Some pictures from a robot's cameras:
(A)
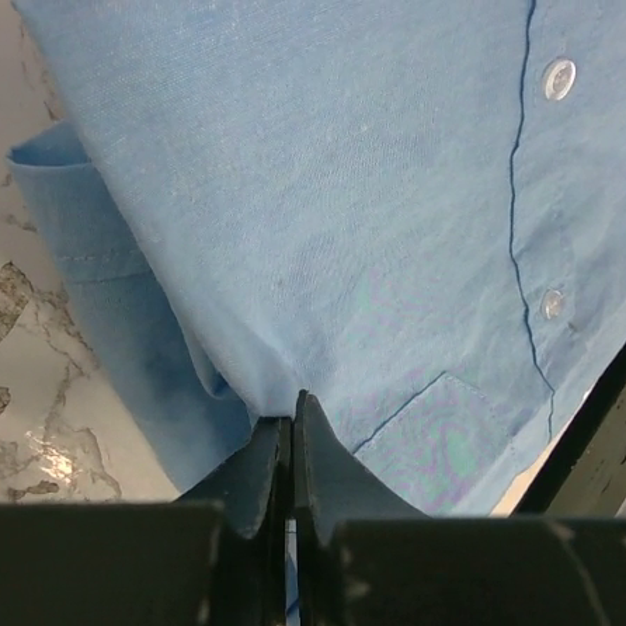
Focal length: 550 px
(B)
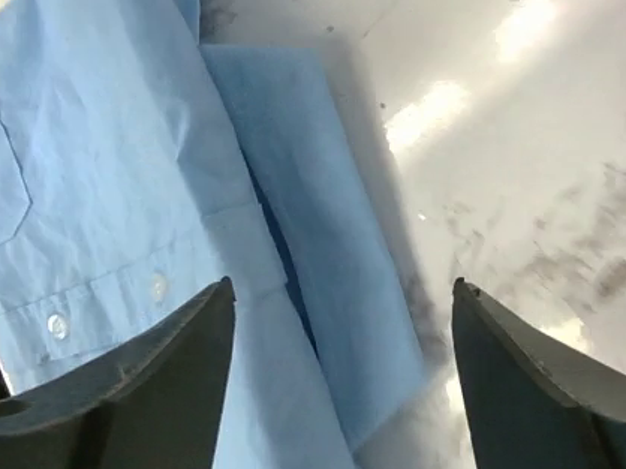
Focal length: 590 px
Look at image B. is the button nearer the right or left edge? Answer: Left
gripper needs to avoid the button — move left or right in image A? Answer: Left
